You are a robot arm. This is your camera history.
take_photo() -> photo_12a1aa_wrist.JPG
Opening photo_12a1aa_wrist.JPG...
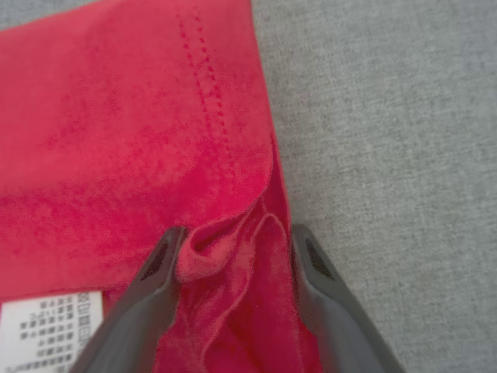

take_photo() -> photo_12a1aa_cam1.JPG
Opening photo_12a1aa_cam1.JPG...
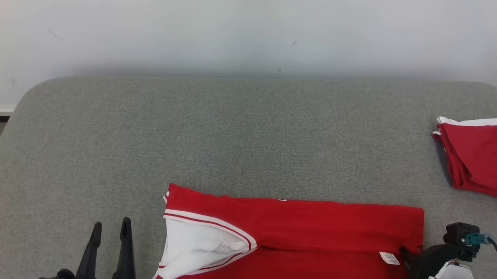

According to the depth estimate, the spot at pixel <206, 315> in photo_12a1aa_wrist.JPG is 9 cm from the camera.
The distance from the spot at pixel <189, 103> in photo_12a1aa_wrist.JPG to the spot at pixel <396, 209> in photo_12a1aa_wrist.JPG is 7 cm.
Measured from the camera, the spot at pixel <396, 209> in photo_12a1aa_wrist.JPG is 9 cm away.
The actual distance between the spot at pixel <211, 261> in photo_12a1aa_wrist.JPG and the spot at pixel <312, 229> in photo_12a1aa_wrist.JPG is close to 3 cm.
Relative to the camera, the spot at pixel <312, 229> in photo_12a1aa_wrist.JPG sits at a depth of 9 cm.
